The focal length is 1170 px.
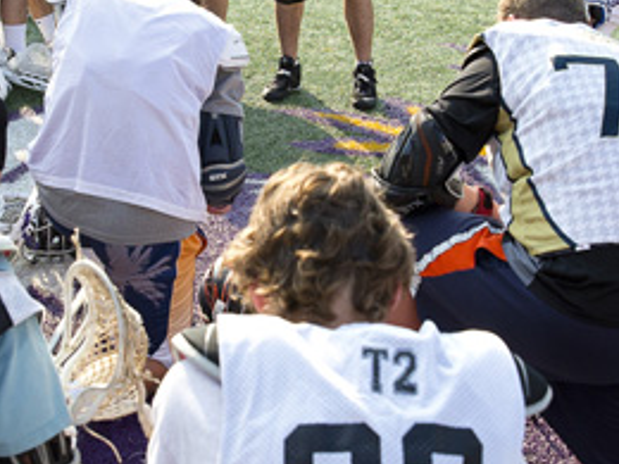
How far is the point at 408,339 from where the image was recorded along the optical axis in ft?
6.50

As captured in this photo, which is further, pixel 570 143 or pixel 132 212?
pixel 132 212

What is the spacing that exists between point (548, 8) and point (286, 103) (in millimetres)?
4043

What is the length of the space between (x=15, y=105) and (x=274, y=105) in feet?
5.51

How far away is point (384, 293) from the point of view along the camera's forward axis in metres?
2.22

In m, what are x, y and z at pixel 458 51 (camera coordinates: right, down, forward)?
(1.14, -1.39, 8.95)

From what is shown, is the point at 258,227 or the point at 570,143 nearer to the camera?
the point at 258,227

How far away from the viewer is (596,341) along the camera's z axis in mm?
3327

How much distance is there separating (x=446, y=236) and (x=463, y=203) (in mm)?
254

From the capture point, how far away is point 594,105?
130 inches

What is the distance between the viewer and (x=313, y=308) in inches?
85.4

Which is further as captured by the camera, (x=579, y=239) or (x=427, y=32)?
(x=427, y=32)

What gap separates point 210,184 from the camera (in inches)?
171

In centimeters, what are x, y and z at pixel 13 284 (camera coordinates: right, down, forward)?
(-57, 10, 227)

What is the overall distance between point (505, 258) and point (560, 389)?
45 centimetres

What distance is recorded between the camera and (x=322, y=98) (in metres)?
7.83

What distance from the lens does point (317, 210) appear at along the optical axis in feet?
7.13

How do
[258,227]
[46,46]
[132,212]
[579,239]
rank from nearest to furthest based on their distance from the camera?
[258,227], [579,239], [132,212], [46,46]

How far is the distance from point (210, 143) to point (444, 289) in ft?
3.74

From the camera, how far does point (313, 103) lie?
7730 mm

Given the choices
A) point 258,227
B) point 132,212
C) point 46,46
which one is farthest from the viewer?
point 46,46

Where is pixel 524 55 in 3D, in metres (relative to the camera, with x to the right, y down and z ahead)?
(0.64, -0.52, 3.46)

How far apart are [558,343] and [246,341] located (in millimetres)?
1658
